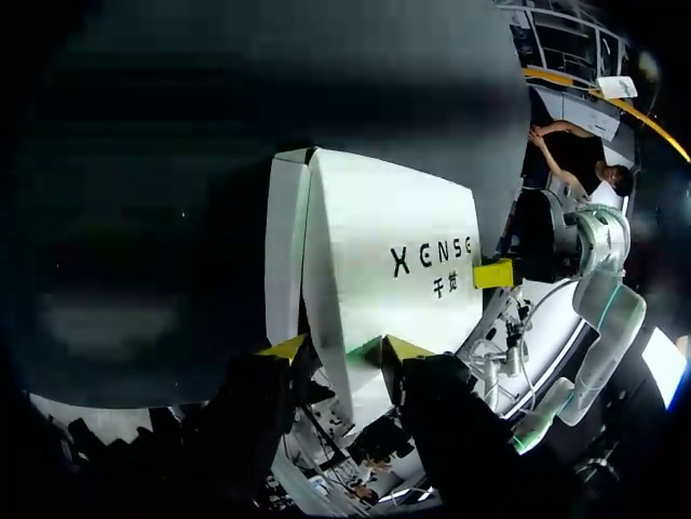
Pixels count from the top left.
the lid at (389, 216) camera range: 0.117 metres
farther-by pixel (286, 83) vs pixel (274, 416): 0.047 metres
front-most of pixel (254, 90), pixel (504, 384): pixel (254, 90)
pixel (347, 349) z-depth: 0.102 metres
